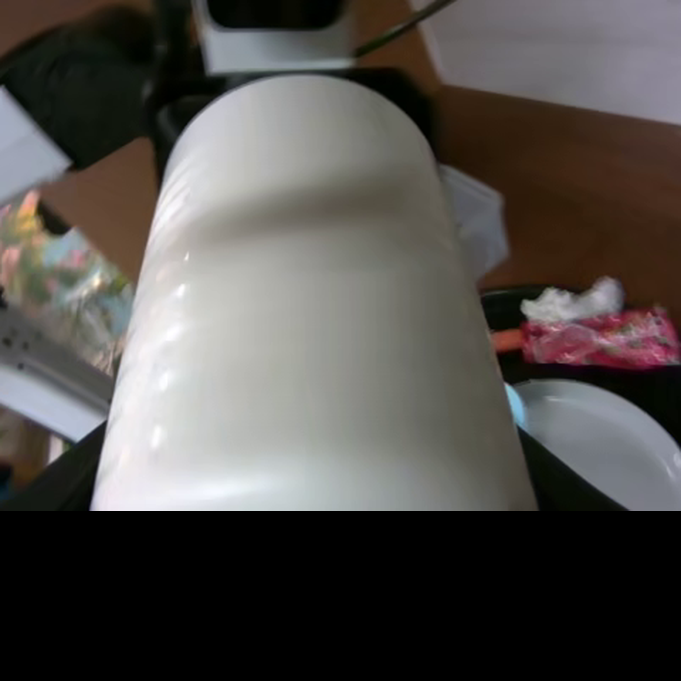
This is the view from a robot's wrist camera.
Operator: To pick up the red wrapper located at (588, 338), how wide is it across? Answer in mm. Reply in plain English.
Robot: 48 millimetres
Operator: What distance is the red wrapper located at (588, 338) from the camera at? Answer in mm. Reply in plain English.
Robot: Roughly 455 millimetres.
